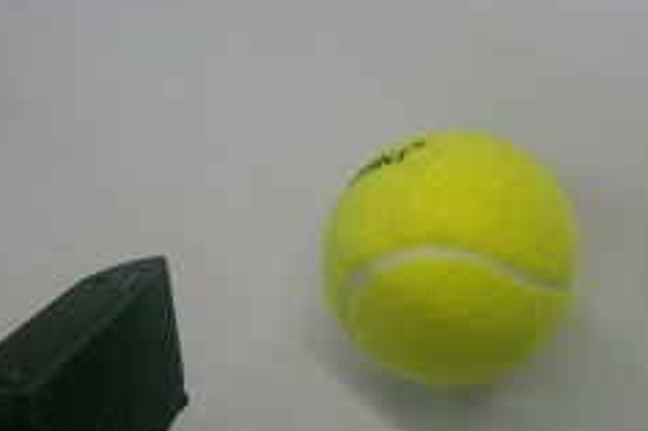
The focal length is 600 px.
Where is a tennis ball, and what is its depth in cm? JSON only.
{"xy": [451, 245], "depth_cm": 12.9}
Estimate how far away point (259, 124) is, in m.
0.236
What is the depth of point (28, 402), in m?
0.062
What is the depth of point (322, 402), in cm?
18.4
